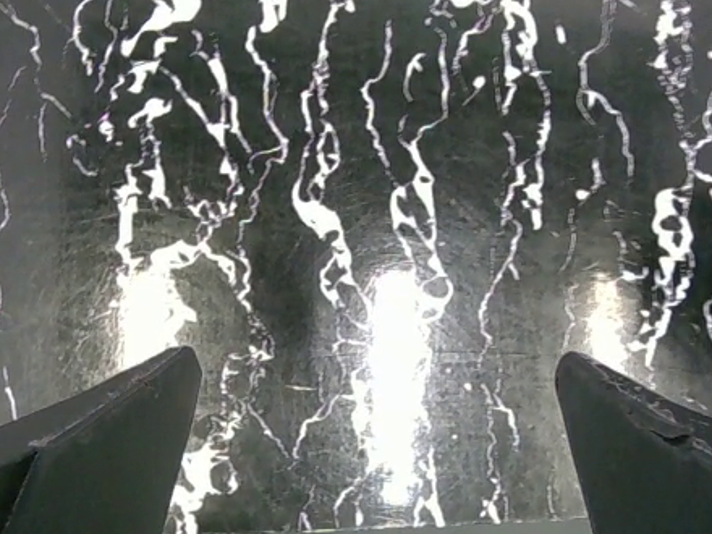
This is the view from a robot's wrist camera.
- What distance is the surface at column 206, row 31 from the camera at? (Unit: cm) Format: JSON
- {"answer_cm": 34.3}
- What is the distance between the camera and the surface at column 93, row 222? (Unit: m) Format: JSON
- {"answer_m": 0.334}
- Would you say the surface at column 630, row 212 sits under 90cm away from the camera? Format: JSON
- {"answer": true}
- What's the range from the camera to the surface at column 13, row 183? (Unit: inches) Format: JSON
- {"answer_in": 12.9}
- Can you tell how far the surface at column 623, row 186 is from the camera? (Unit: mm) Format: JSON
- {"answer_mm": 376}
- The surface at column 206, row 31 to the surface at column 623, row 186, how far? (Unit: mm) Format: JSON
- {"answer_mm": 256}
